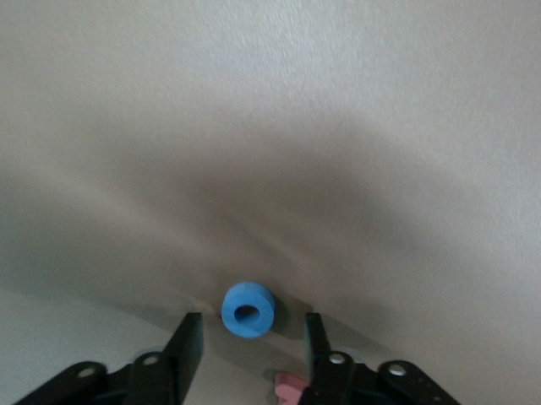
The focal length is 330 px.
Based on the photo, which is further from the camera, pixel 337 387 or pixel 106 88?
pixel 106 88

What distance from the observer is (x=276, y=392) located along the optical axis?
0.166 m

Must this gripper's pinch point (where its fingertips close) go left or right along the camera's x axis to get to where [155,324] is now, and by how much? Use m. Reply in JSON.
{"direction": "left", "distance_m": 0.049}

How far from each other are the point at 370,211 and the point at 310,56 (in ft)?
0.224

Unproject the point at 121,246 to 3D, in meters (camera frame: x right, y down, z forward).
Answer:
(-0.071, 0.019, 0.152)

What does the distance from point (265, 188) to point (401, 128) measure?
0.199 feet

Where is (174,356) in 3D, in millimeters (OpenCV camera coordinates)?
(-36, 56, 120)

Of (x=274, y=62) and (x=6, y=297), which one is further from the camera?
(x=6, y=297)

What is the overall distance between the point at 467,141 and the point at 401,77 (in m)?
0.038

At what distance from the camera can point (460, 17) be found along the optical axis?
11.9cm

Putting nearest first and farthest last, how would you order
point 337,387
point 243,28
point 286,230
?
point 337,387, point 243,28, point 286,230

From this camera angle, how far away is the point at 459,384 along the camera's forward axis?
0.167 meters

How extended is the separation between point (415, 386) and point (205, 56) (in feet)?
0.443

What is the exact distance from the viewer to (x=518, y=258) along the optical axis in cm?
14.6

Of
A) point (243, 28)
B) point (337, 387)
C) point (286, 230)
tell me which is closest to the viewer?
point (337, 387)

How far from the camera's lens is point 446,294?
0.500ft

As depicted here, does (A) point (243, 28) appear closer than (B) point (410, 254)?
Yes

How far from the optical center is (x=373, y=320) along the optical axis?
15.8cm

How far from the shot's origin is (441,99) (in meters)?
0.127

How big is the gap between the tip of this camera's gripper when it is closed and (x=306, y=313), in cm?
2.9

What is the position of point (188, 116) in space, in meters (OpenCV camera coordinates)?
(-0.035, -0.036, 0.133)

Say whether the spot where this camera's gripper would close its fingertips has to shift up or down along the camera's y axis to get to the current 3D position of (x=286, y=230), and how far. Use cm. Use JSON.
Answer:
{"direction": "up", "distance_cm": 5.1}

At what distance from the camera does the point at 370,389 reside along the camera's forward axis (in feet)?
0.345

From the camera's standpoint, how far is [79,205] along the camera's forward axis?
0.147 m

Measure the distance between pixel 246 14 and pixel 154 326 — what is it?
5.83 inches

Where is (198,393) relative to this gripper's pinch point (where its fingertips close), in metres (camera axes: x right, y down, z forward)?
(-0.030, 0.040, 0.012)

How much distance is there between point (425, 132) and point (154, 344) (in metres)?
0.163
